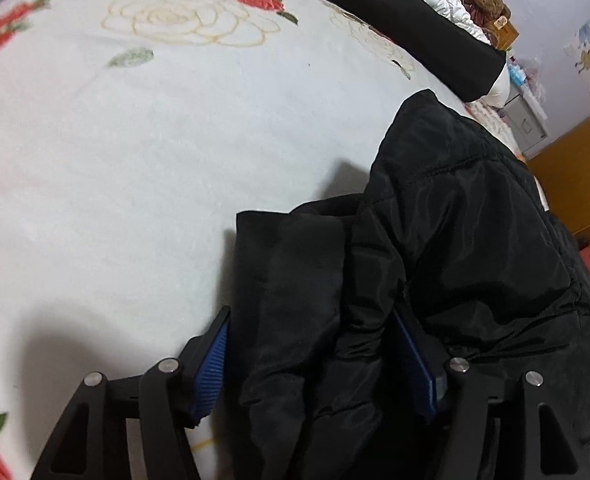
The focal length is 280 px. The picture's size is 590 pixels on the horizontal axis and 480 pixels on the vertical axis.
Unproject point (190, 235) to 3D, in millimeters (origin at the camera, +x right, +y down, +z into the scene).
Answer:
(-48, -2, 122)

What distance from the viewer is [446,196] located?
10.1 centimetres

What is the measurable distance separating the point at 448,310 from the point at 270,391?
81 mm

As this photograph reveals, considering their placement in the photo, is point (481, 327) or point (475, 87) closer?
point (481, 327)

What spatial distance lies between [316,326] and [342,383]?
2.3 cm

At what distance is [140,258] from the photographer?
0.348ft

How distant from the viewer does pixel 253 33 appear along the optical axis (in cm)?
22.6

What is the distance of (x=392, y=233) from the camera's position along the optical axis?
10.0cm

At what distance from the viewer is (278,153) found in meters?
0.17

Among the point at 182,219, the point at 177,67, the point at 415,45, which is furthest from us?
the point at 415,45

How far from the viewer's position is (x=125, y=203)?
0.366ft

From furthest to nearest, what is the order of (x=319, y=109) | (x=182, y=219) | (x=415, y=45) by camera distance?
(x=415, y=45) → (x=319, y=109) → (x=182, y=219)

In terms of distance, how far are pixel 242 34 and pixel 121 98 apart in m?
0.15

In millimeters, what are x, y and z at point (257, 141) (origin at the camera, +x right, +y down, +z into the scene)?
(-24, -61, 165)

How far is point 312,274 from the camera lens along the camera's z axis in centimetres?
9.8

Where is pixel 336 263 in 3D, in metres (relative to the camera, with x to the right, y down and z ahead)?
(0.015, 0.009, 0.101)

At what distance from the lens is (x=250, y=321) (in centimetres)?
9.6

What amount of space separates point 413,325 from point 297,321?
42 mm

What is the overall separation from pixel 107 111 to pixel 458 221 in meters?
0.19

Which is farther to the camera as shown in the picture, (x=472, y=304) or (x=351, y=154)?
(x=351, y=154)

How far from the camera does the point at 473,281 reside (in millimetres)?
98

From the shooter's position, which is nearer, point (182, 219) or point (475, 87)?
point (182, 219)

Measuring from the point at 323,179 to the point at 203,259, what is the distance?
0.10m
